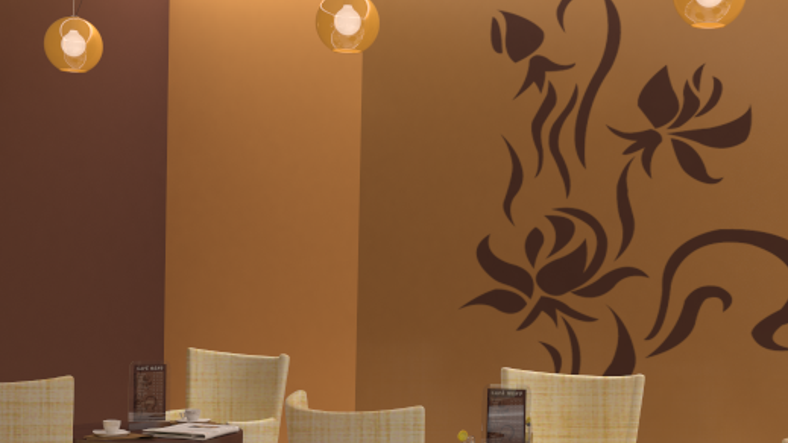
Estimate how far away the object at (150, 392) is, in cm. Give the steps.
Edges: (148, 363), (147, 428)
True span: about 31.2 cm
Span in the image = sqrt((148 - 147)^2 + (428 - 363)^2) = 65 px
Focal length: about 1350 px
Distance from the camera = focal length * true span / span in the image = 1350 * 31.2 / 65 = 648.0 cm
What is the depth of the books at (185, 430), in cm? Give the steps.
Edges: (142, 431), (241, 430)
True span: about 47.1 cm
Span in the image = sqrt((241 - 142)^2 + (431 - 430)^2) = 99 px
Distance from the camera = focal length * true span / span in the image = 1350 * 47.1 / 99 = 642.3 cm
